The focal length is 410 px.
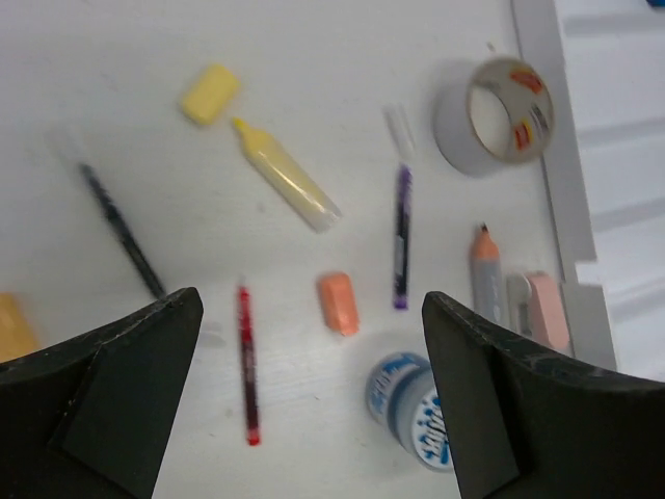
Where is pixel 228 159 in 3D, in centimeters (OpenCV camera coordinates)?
(-7.0, -6.8, 29.6)

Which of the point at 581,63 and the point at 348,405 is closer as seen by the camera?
the point at 348,405

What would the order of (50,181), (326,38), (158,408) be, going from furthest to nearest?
(326,38) → (50,181) → (158,408)

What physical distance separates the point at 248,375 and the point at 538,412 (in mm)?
251

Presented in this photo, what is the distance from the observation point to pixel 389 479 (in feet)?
1.09

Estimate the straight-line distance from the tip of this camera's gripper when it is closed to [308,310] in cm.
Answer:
16.6

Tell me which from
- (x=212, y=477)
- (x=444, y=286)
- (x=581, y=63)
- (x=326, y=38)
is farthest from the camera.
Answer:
(x=581, y=63)

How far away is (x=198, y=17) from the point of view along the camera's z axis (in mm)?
290

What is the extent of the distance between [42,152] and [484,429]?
0.30 m

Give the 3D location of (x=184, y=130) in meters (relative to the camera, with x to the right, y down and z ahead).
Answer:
(-0.099, -0.087, 0.287)

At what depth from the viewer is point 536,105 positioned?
333 millimetres

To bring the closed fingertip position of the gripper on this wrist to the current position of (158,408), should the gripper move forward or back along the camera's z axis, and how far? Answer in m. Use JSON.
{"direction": "back", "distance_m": 0.034}

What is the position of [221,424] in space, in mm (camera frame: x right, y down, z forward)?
(-75, 124, 294)

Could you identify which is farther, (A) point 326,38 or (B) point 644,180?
(B) point 644,180

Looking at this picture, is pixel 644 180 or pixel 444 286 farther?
pixel 644 180

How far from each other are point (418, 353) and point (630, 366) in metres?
0.24

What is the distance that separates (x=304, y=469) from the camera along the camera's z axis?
12.28 inches

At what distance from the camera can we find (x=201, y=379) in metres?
0.29

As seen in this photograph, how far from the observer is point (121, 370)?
95 mm

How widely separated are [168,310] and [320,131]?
0.744 feet

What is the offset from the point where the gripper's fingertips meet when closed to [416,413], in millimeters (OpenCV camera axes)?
(64, 86, 112)

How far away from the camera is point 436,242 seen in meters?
0.34

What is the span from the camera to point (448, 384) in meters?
0.12

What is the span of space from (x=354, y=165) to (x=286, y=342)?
0.15 metres

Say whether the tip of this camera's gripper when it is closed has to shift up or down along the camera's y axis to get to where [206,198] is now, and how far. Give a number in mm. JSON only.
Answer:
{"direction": "up", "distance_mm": 56}

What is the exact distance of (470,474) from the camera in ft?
0.34

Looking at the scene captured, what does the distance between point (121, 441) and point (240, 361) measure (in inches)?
8.11
